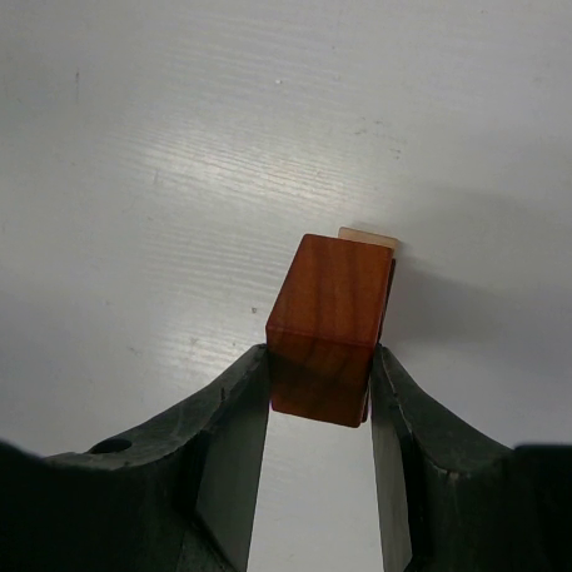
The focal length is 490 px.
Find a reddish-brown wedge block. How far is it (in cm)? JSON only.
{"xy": [323, 326], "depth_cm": 13.3}
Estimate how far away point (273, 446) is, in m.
0.277
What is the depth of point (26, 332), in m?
0.292
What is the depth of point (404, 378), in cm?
11.4
